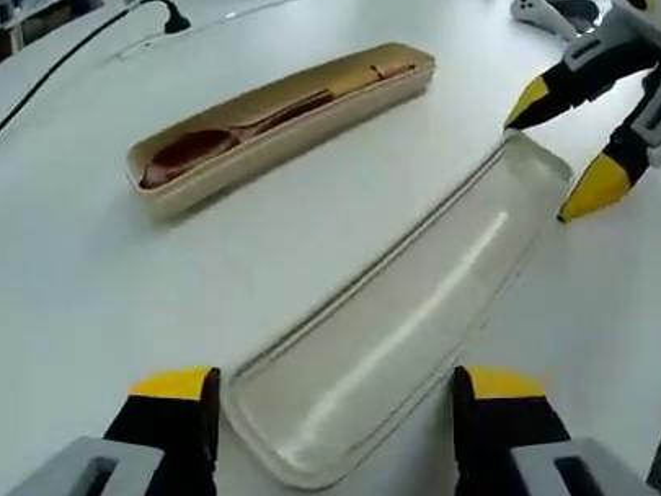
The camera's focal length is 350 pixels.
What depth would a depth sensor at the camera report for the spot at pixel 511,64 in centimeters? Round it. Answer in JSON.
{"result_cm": 31}
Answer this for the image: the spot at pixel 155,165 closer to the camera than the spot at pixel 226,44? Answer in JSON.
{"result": true}
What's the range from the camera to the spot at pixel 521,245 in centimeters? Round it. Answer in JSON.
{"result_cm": 16}
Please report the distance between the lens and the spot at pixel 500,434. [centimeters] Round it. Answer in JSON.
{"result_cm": 7}
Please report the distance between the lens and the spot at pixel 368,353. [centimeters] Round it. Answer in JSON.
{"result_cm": 13}
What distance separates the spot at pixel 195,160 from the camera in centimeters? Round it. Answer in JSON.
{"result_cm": 17}
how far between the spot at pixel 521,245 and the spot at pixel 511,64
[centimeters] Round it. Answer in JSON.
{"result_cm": 27}
